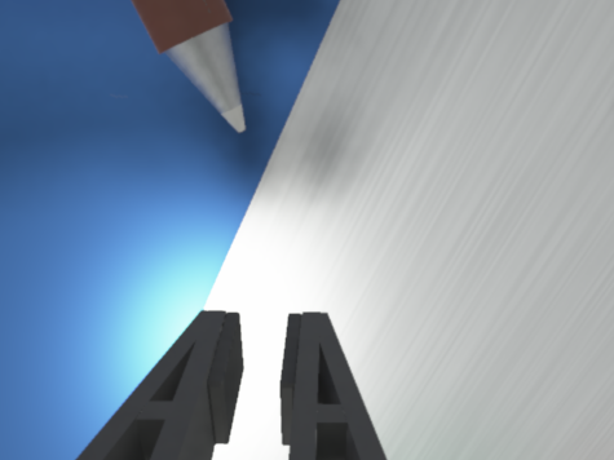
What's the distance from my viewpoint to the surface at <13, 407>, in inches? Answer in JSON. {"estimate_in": 5.3}
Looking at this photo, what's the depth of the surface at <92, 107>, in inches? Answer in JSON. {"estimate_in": 4.4}
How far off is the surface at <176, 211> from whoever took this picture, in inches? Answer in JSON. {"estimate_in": 4.7}
